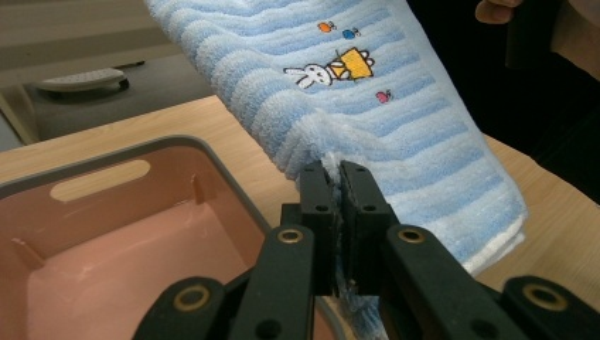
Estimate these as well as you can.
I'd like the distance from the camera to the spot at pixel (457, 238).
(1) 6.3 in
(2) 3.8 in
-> (1)
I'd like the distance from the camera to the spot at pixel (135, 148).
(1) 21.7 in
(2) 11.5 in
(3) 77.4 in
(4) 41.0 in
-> (2)
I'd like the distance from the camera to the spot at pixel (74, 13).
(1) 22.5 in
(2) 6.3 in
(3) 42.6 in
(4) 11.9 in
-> (3)
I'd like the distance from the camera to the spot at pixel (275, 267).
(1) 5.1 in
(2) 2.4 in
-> (2)
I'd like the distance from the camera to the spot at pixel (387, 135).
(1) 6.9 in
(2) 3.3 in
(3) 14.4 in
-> (1)
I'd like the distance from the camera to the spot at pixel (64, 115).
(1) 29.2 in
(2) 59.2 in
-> (2)
